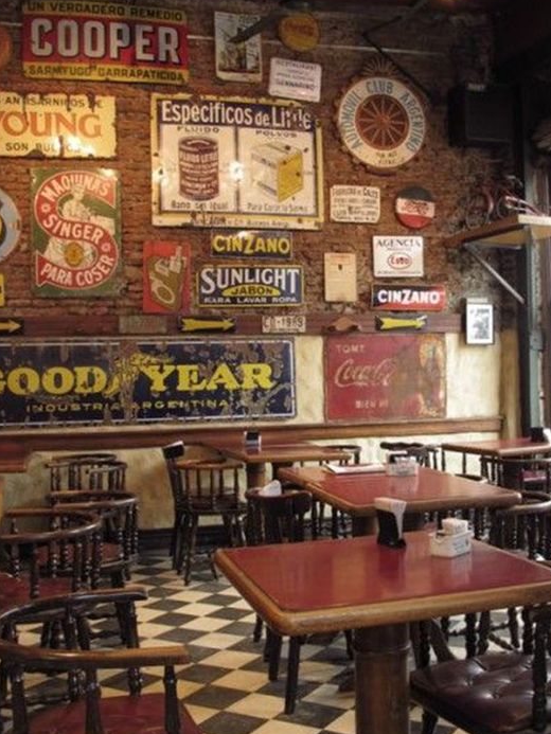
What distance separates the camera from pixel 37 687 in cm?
396

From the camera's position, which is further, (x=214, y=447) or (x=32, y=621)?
(x=214, y=447)

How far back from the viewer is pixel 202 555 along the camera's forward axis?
6.97m

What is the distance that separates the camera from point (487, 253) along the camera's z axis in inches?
316

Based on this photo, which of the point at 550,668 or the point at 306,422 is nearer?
the point at 550,668

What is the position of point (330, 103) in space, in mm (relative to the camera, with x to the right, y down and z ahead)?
(490, -2366, 7637)

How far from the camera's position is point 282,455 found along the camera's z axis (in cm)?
590

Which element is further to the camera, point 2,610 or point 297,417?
point 297,417

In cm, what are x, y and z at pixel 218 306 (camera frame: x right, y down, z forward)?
(-48, -52, 732)

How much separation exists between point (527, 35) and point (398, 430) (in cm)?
369

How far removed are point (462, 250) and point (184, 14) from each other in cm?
323

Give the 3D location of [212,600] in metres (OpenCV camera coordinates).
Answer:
(-0.40, 1.49, 5.53)

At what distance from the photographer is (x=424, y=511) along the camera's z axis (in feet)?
11.3

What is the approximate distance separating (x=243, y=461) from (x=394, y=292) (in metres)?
2.53

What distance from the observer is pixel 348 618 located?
188 cm

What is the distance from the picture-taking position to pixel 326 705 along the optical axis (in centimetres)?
363

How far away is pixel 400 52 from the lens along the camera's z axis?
25.7 feet

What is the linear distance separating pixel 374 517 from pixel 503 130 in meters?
5.27

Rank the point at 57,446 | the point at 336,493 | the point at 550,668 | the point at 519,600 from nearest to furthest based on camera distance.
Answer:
the point at 519,600, the point at 550,668, the point at 336,493, the point at 57,446

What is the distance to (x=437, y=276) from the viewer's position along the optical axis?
7856 mm

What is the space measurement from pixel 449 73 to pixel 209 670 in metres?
6.03

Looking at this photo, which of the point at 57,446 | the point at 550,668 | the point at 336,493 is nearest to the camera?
the point at 550,668

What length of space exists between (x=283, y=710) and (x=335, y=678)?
44 cm
